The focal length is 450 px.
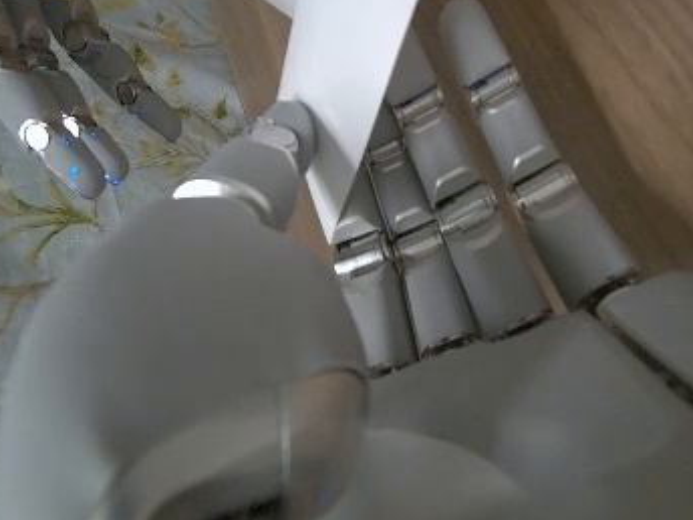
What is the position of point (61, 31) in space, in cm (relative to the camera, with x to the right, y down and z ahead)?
(-13.1, -9.9, 22.1)

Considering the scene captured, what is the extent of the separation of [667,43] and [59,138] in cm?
22.1

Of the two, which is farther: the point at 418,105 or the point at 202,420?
the point at 418,105

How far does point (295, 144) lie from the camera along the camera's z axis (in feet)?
0.37

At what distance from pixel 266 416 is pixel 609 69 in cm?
15.7

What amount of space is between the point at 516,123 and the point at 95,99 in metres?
0.64

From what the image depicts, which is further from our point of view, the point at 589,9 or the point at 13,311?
the point at 13,311

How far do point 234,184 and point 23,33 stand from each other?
0.606 ft

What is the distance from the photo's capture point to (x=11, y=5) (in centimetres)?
20.0

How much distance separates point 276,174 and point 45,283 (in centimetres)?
49.0

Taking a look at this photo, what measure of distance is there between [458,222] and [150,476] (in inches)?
3.39

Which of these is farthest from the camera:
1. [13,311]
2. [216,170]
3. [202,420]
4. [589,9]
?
[13,311]

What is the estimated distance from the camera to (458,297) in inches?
4.30

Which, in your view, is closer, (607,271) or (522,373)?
(522,373)

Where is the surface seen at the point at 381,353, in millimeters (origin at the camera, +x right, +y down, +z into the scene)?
(9, 20, 107)

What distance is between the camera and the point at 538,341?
0.07m

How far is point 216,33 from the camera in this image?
0.72 metres

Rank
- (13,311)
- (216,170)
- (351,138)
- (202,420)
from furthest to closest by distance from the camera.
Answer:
(13,311)
(351,138)
(216,170)
(202,420)

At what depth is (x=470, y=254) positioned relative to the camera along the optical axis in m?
0.11

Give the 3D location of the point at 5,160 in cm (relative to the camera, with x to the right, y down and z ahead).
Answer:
(-38.2, -10.5, 55.0)

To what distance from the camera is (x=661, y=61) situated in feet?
0.42

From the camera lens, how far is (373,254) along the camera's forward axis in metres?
0.12

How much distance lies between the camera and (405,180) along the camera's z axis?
123 mm
